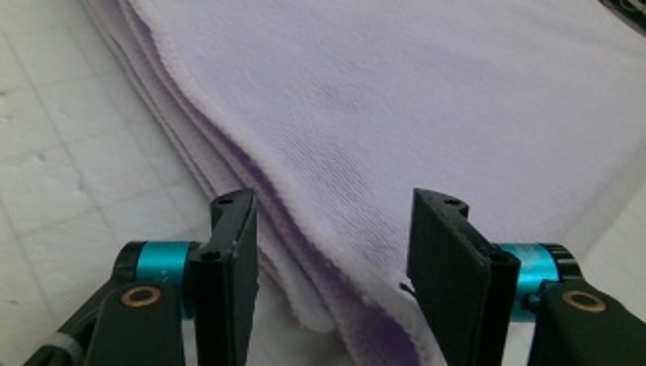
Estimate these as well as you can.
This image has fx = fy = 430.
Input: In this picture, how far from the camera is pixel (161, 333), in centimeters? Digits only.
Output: 6.0
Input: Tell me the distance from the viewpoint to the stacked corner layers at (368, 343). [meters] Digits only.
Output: 0.102
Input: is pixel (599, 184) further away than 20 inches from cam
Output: no
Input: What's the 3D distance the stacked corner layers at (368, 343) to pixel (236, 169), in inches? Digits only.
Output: 2.5
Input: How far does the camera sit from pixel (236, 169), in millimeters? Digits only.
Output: 130
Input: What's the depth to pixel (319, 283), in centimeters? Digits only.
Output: 10.5
